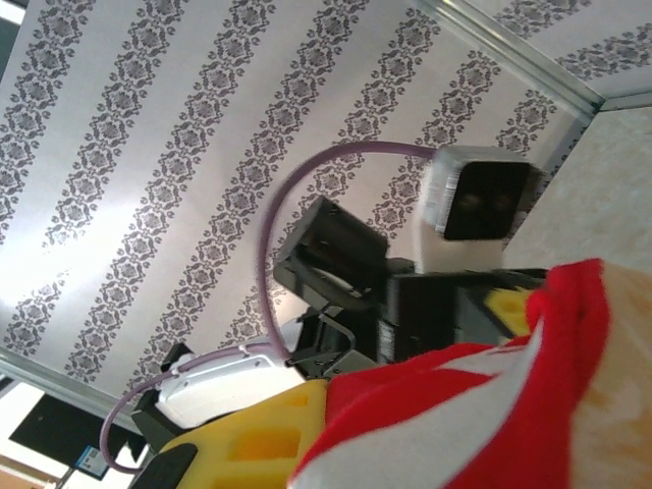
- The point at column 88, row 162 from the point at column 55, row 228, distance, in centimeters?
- ~15.2 cm.
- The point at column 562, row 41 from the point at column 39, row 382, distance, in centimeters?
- ~118.9 cm.
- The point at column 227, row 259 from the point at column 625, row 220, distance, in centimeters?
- ~66.2 cm.
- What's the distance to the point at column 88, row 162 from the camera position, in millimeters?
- ~748 mm.
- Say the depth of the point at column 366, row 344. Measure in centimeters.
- ~29.9 cm.
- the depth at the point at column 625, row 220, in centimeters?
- ~51.7 cm.
